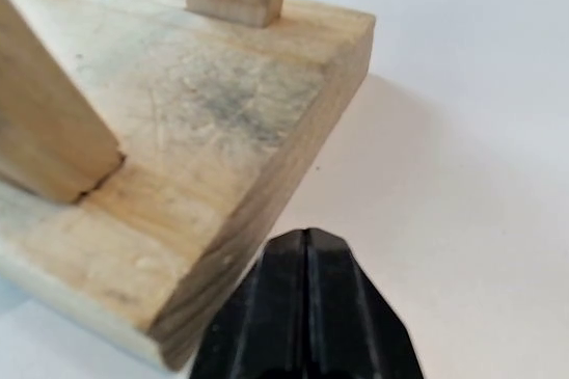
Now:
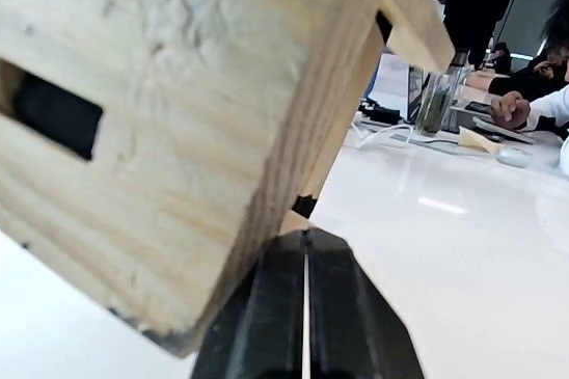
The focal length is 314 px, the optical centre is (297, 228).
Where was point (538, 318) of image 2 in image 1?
out of view
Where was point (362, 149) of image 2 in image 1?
out of view
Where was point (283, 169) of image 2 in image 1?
moved
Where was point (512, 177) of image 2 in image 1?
out of view
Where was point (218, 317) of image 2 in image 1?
on the gripper
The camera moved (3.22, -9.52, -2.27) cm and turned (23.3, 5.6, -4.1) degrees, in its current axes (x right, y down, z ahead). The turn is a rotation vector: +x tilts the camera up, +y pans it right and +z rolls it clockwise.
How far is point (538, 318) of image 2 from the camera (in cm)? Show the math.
Same point in image 1: out of view, so can't triangulate
Depth by eye ≈ 25.9 cm
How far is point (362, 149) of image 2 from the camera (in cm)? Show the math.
Same point in image 1: out of view, so can't triangulate
Depth by eye ≈ 61.0 cm
